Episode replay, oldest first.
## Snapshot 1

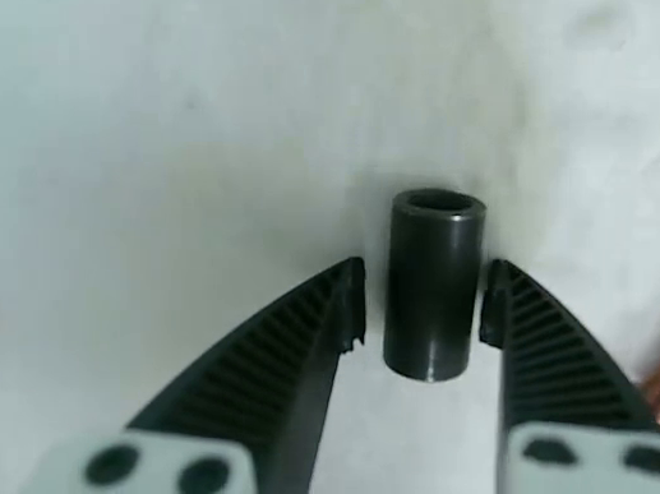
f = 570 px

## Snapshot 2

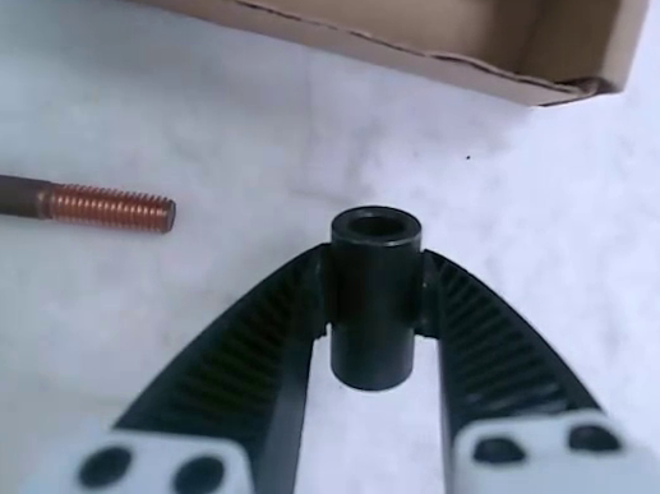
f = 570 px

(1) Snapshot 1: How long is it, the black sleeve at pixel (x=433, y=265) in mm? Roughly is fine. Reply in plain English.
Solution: That's around 40 millimeters.
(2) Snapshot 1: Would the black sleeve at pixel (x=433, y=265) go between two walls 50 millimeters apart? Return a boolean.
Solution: true
